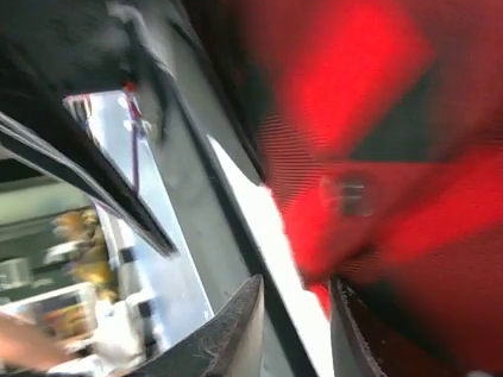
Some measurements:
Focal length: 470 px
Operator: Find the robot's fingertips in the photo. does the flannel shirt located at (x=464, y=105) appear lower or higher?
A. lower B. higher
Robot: B. higher
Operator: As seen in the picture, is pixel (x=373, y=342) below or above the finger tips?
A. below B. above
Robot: A. below
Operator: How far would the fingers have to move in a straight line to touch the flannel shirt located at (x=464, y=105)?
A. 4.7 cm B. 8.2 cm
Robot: B. 8.2 cm
